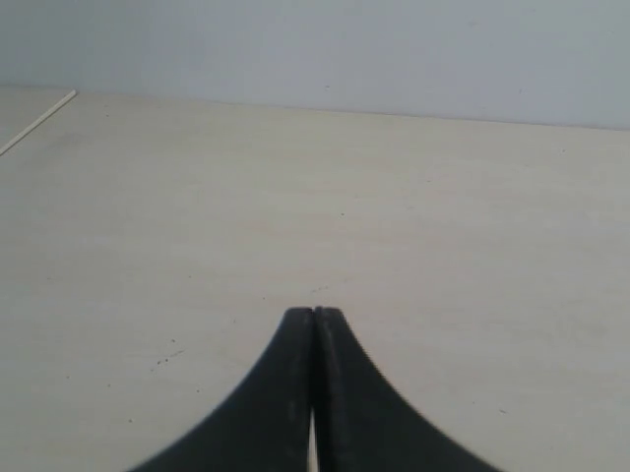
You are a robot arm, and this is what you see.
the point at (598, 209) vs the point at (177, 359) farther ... the point at (598, 209)
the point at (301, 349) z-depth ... 0.093 meters
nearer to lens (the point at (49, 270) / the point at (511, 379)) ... the point at (511, 379)
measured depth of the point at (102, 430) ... 0.279 meters
